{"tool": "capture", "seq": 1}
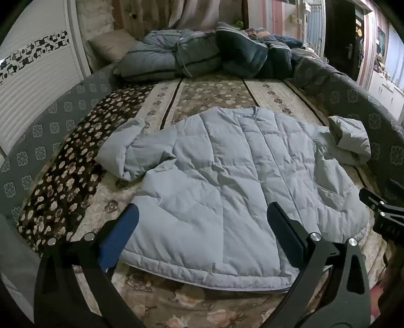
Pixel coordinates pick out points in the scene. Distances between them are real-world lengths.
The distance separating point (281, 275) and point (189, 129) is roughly 495 millimeters.
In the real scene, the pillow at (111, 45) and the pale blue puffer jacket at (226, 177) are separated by 1795 millimeters, point to point.
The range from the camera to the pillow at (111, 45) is 1103 millimeters.
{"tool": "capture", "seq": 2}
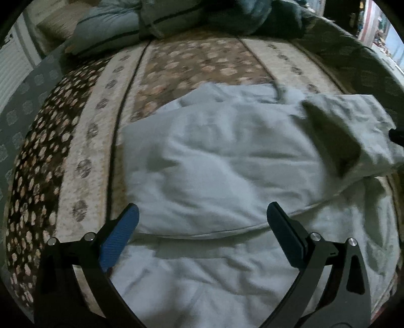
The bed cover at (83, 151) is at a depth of 309 millimeters.
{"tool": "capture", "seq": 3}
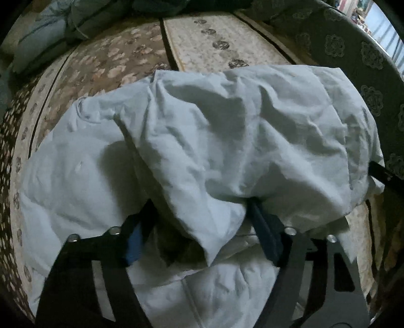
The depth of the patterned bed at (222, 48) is 317 millimeters.
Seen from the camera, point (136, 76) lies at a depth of 267 millimeters.
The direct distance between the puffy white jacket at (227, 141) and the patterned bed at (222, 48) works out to 352 millimeters.
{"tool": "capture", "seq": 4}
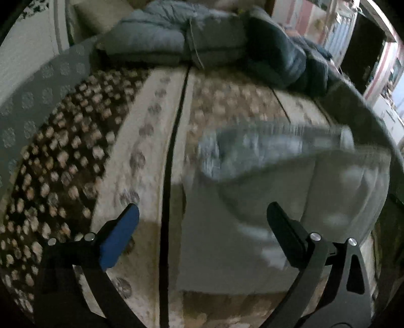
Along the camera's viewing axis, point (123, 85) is 570 millimeters out.
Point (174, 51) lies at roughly 641 millimeters from the camera.
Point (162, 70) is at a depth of 677 millimeters.
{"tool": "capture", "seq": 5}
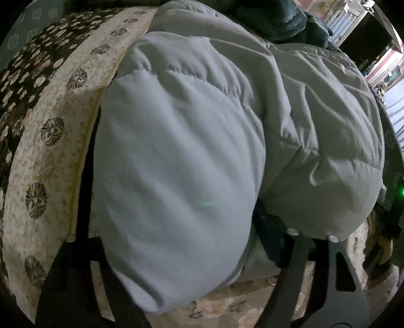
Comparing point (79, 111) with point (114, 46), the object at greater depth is point (114, 46).
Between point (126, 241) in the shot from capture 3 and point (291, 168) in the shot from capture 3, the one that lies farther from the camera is point (291, 168) in the shot from capture 3.
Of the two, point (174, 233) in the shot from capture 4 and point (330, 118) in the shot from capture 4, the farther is point (330, 118) in the shot from capture 4.
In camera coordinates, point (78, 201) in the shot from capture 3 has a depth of 104 millimeters.
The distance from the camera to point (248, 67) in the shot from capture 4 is 706 millimeters.
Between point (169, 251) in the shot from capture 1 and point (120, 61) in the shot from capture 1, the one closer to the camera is point (169, 251) in the shot from capture 1.
